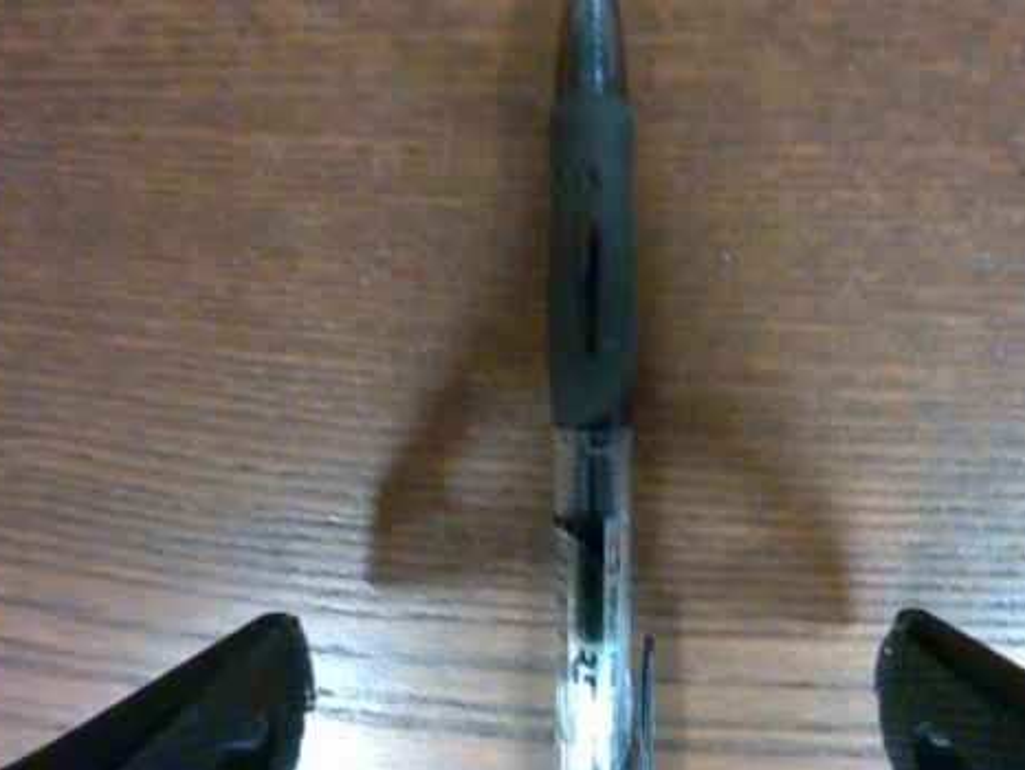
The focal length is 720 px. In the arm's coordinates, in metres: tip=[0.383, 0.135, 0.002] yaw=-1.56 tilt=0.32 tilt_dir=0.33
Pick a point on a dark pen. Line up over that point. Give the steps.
Dark pen: pixel (590, 135)
Spot straight below the gripper: (601, 632)
Error right in the picture ≈ -0.002 m
Error up in the picture ≈ 0.067 m
Picture right, in the arm's axes = (cos(yaw), sin(yaw)) = (cos(-1.56), sin(-1.56)) = (0.011, -1.000)
Picture up, in the arm's axes = (-sin(yaw), cos(yaw)) = (1.000, 0.011)
Move = error right × picture right + error up × picture up = -0.002 × (0.011, -1.000) + 0.067 × (1.000, 0.011) = (0.067, 0.003) m
Goal = tip + move = (0.383, 0.135) + (0.067, 0.003) = (0.450, 0.138) m
Distance to move = √(0.067² + 0.003²) = 0.067 m
Already lined up (within 0.02 m)? 0.067 ≥ 0.02, so no
